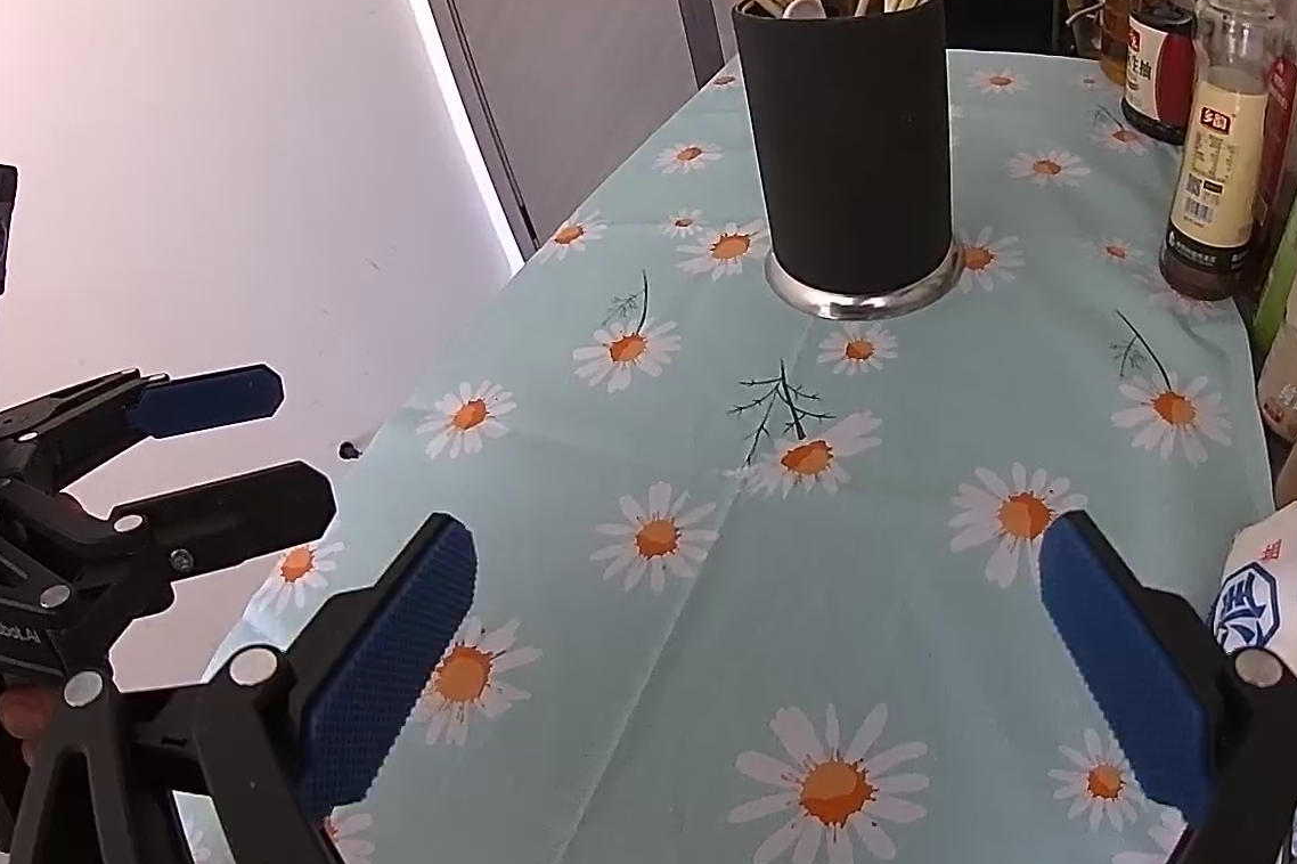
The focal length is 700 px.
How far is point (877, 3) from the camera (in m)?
0.358
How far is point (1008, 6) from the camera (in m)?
0.985
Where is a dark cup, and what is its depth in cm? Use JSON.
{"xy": [847, 99], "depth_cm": 31.2}
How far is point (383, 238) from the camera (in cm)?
150.9
